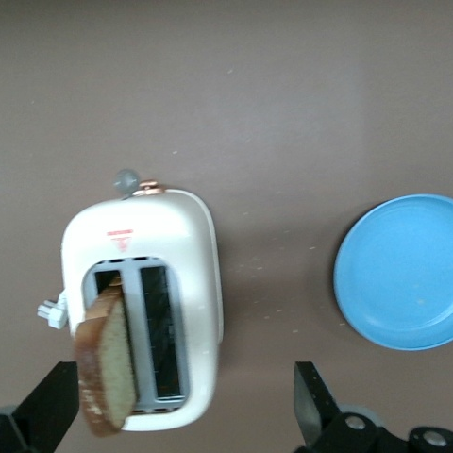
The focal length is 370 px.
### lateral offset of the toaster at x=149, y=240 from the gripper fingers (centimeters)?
4.3cm to the left.

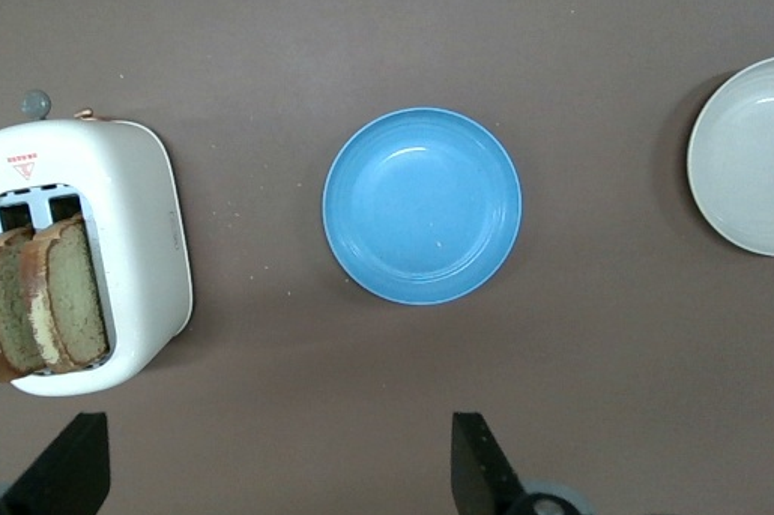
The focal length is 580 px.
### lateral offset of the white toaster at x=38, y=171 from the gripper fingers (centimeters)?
20.8cm to the left.

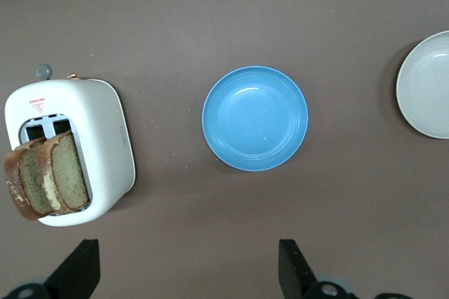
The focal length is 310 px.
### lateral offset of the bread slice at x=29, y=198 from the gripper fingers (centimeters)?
22.4cm to the left.

